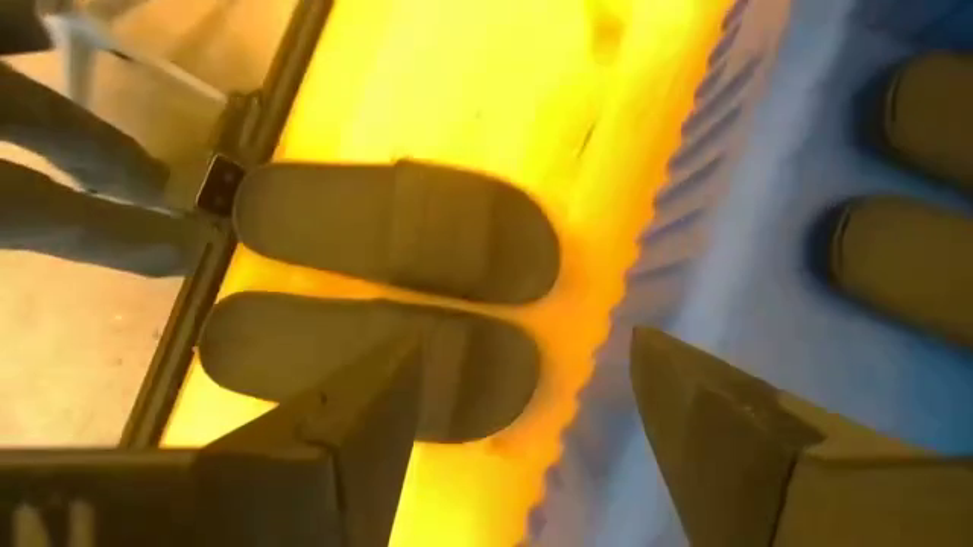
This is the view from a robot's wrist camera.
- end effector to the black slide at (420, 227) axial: 0.250 m.
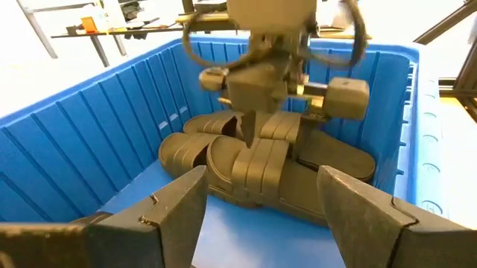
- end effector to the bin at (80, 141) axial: 0.226 m.
